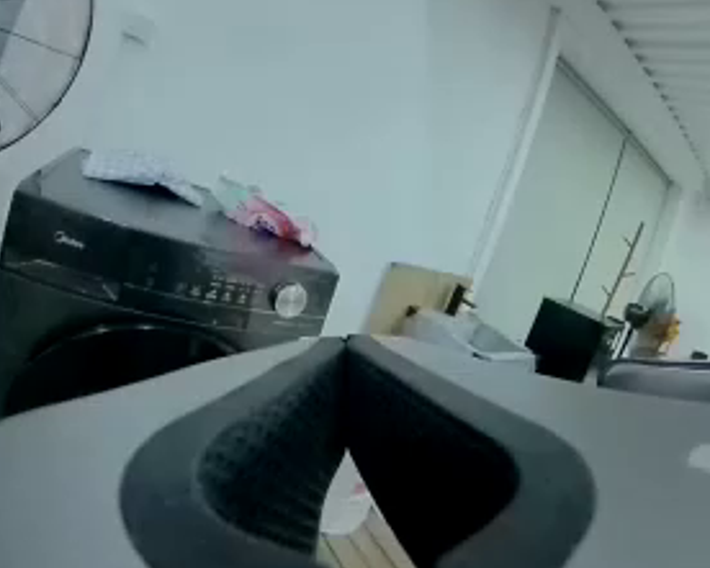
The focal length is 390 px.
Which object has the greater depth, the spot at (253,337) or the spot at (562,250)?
It's the spot at (562,250).
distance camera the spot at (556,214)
Around 2.67 metres.
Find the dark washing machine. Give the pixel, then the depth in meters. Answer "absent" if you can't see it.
(132,296), 0.59 metres
